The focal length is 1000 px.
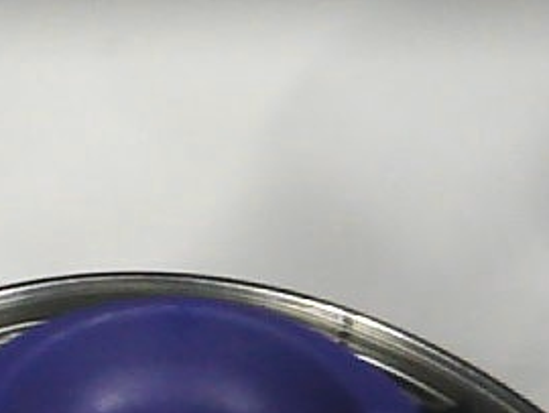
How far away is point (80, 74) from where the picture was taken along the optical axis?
0.393 m

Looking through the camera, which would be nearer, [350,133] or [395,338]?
[395,338]

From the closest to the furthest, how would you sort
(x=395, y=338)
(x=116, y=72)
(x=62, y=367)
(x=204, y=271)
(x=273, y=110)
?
(x=62, y=367)
(x=395, y=338)
(x=116, y=72)
(x=273, y=110)
(x=204, y=271)

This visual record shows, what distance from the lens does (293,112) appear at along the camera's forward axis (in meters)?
0.427

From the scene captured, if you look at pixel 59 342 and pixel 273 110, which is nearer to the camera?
pixel 59 342

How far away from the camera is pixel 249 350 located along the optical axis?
4.89 inches

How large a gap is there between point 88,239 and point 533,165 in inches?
8.10

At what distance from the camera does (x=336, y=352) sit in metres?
0.124

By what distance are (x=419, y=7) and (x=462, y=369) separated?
255 millimetres

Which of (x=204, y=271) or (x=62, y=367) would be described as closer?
(x=62, y=367)

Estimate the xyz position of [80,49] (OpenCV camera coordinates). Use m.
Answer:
(-0.076, -0.062, 0.388)

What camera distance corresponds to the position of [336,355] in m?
0.124

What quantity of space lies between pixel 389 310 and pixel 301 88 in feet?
0.429

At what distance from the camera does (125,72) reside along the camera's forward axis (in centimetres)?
39.8

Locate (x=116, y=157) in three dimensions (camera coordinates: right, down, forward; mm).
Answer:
(-66, -20, 416)

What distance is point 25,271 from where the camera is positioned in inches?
16.98

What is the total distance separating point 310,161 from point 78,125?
10.4cm

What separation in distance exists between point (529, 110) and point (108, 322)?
36.5cm

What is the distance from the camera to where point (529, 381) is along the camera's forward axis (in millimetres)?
541

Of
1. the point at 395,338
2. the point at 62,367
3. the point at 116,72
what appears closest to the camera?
the point at 62,367

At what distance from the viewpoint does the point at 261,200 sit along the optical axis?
44.5 cm

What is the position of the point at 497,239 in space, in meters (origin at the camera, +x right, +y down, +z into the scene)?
(0.105, 0.015, 0.489)

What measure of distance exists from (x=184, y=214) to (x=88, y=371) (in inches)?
12.63
